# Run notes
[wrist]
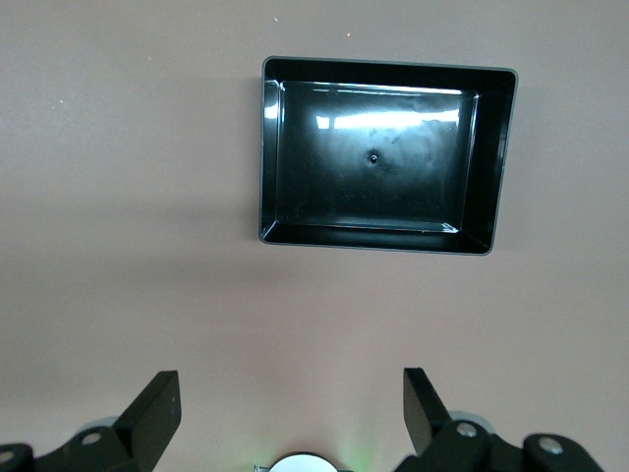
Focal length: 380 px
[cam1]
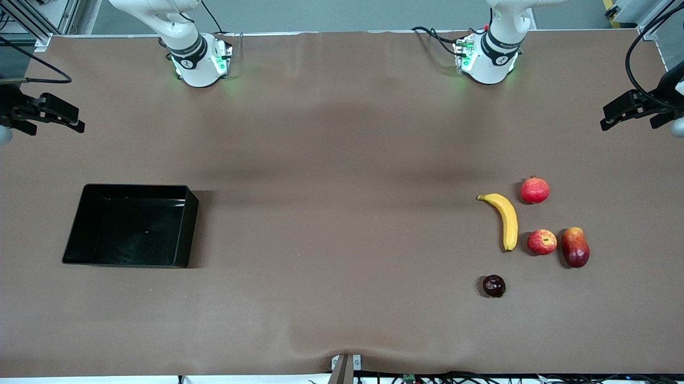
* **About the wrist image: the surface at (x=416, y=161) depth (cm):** 59.4
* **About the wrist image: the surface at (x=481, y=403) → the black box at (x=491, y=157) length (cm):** 43.9
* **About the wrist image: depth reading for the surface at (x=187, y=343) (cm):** 67.3
